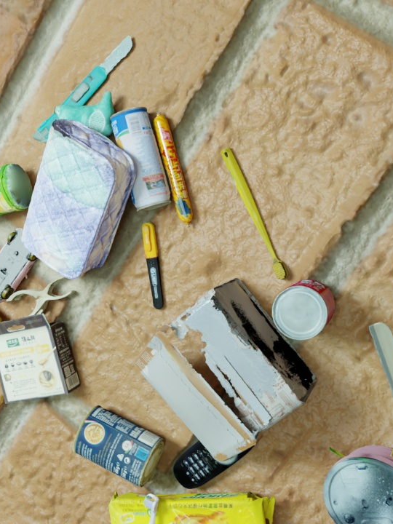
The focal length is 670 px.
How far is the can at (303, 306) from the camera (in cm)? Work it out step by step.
Edge pixels: (271, 309), (335, 309)
Real span ~ 7.9 cm
Apparent span = 335 - 271 = 64 px
Depth = focal length * real span / apparent span = 670 * 7.9 / 64 = 82.7 cm
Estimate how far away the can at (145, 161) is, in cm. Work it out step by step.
Edge pixels: (127, 109), (155, 208)
Real span ~ 14.1 cm
Apparent span = sqrt((155 - 127)**2 + (208 - 109)**2) = 103 px
Depth = focal length * real span / apparent span = 670 * 14.1 / 103 = 91.7 cm
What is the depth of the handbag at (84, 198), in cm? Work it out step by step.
Edge pixels: (99, 133), (53, 270)
Real span ~ 20.0 cm
Apparent span = sqrt((99 - 53)**2 + (270 - 133)**2) = 145 px
Depth = focal length * real span / apparent span = 670 * 20.0 / 145 = 92.4 cm
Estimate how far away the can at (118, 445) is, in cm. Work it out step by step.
Edge pixels: (80, 426), (156, 465)
Real span ~ 12.1 cm
Apparent span = sqrt((156 - 80)**2 + (465 - 426)**2) = 85 px
Depth = focal length * real span / apparent span = 670 * 12.1 / 85 = 95.4 cm
